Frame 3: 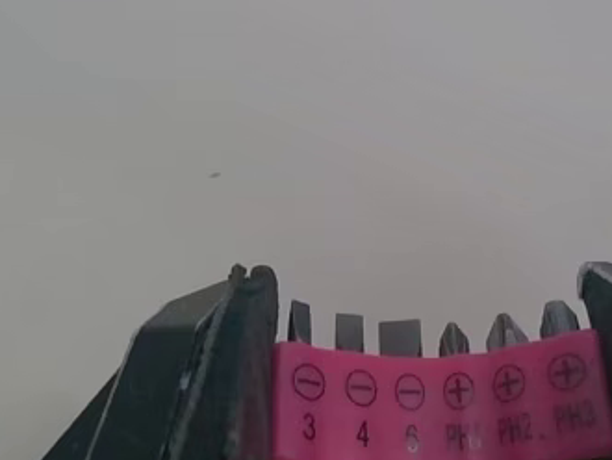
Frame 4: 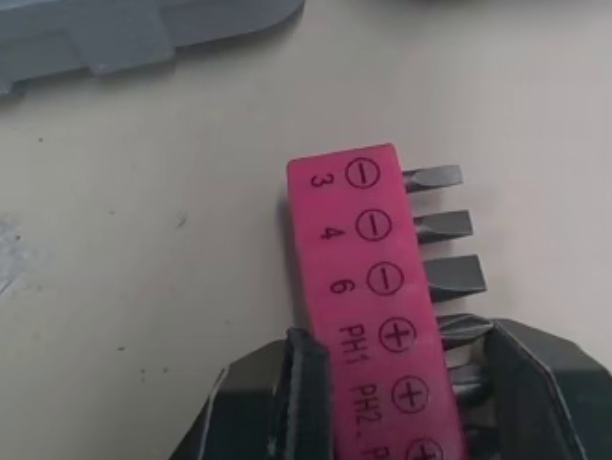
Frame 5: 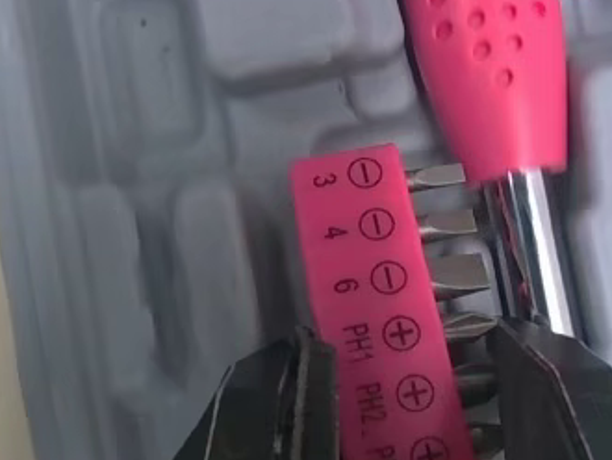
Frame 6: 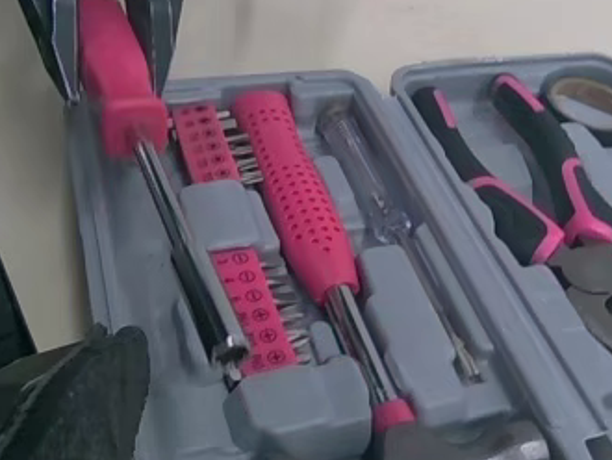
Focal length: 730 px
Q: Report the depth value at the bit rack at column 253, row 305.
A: Approximately 21.5 cm.
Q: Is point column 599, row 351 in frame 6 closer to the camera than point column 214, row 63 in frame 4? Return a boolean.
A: False
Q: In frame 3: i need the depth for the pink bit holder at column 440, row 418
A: Approximately 8.7 cm.
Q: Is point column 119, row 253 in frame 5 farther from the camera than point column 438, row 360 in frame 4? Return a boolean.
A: True
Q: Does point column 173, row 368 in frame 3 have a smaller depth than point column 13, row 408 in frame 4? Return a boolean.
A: True
